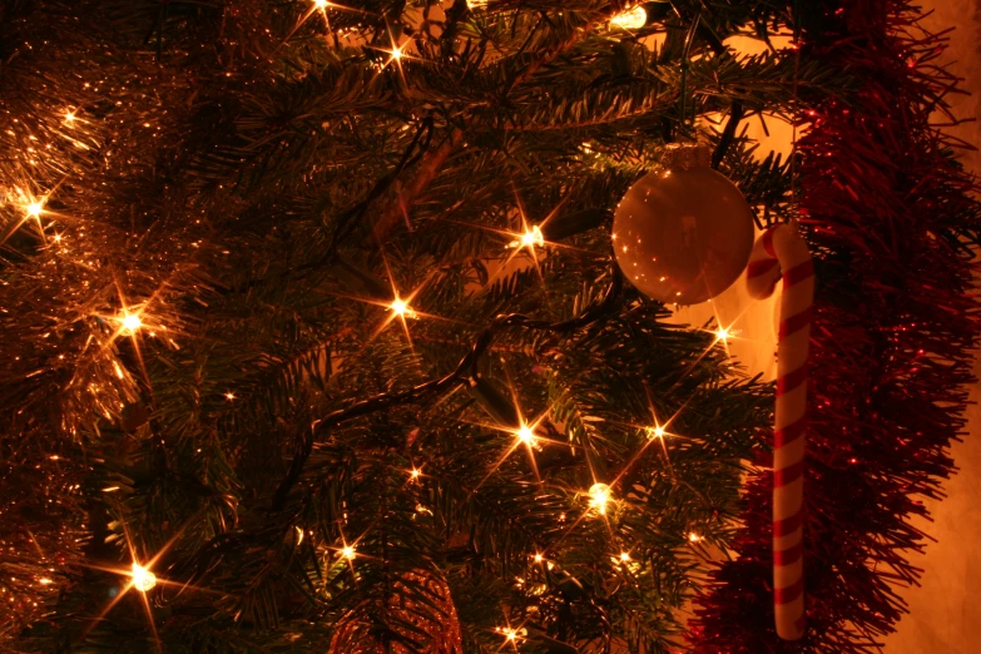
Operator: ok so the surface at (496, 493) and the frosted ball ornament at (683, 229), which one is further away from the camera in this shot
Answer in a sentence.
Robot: In terms of distance to the camera, between the surface at (496, 493) and the frosted ball ornament at (683, 229) the larger belongs to the surface at (496, 493).
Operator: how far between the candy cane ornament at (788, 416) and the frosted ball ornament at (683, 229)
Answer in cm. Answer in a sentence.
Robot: distance from the candy cane ornament at (788, 416) to the frosted ball ornament at (683, 229) is roughly 8.9 cm
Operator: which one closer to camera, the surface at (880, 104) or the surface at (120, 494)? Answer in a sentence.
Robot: Looking at the surface at (880, 104) and the surface at (120, 494), the camera sits closer to the surface at (880, 104).
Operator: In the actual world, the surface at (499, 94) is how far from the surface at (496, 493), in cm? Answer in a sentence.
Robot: A straight line from the surface at (499, 94) to the surface at (496, 493) would be 17.5 cm long.
